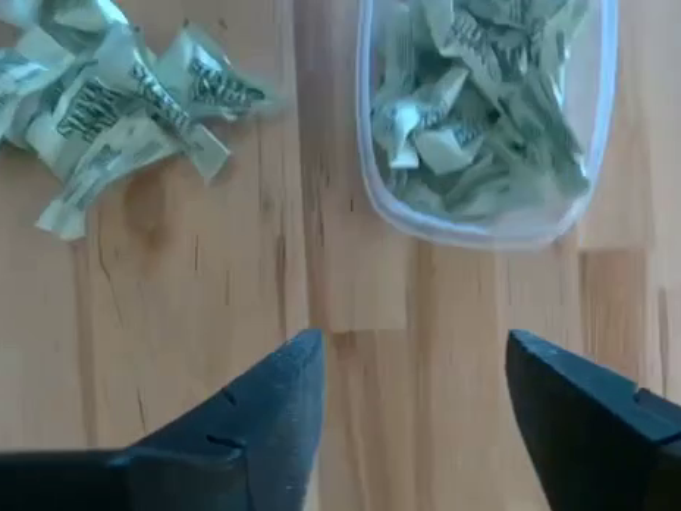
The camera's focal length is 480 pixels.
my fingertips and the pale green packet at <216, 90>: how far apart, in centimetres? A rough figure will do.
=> Around 14 centimetres, I'd say.
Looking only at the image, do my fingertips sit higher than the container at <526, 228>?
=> No.
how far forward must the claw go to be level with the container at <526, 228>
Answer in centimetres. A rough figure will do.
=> Around 8 centimetres to go.
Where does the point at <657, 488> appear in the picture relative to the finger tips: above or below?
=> The point at <657, 488> appears below the finger tips in the picture.
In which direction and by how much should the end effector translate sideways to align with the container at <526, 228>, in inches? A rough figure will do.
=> Best guess: 2 inches to the right.
